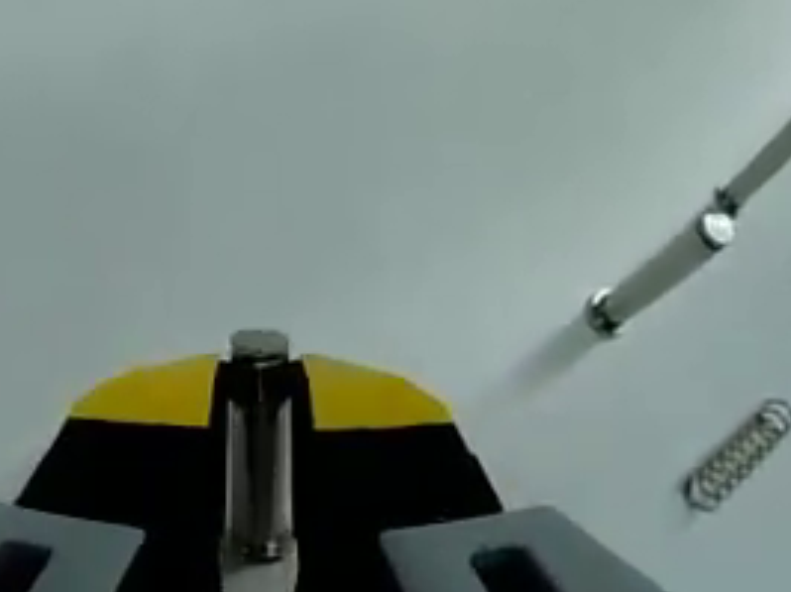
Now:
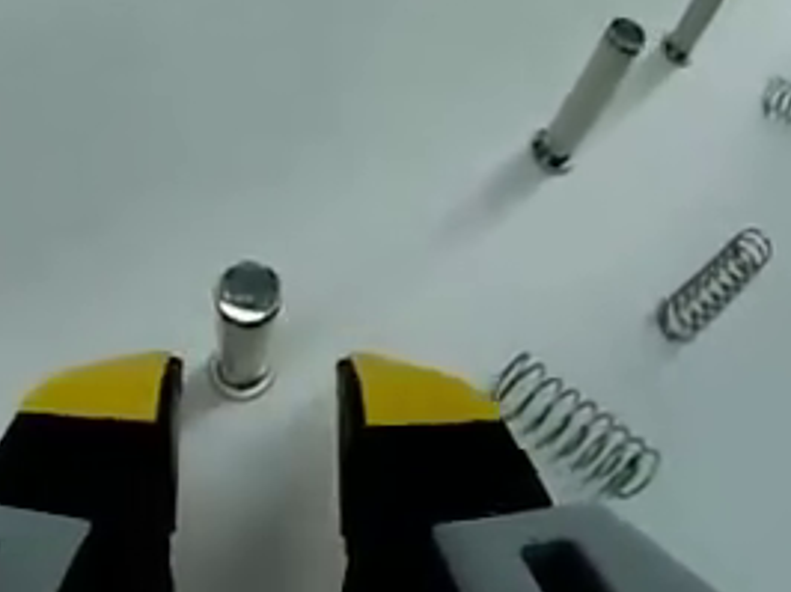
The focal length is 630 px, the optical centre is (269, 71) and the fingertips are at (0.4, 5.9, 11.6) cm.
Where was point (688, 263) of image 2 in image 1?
[715, 432]
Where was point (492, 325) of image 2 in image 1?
[529, 490]
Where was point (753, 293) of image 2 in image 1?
[773, 461]
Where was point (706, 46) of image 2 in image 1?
[757, 198]
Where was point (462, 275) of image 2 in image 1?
[506, 439]
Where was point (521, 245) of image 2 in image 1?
[567, 413]
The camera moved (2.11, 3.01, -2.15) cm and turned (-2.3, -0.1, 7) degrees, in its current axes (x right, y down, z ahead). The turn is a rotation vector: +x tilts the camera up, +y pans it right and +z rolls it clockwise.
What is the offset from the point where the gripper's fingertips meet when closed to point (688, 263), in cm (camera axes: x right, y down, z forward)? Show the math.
Same point in image 1: (715, 432)
Lens distortion: too large to triangulate
Depth ≈ 16.7 cm
Right of the camera ≈ 13.8 cm
Down from the camera ≈ 6.3 cm
Offset = (right, down, depth) - fingertips = (13.8, 6.3, 16.7) - (0.4, 5.9, 11.6) = (13.4, 0.4, 5.1) cm
Between the fingers? no
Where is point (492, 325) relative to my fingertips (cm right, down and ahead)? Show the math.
Same point in image 1: (529, 490)
Lens distortion: too large to triangulate
Depth ≈ 15.6 cm
Right of the camera ≈ 6.1 cm
Down from the camera ≈ 7.0 cm
Offset = (right, down, depth) - fingertips = (6.1, 7.0, 15.6) - (0.4, 5.9, 11.6) = (5.7, 1.1, 4.0) cm
Between the fingers? no
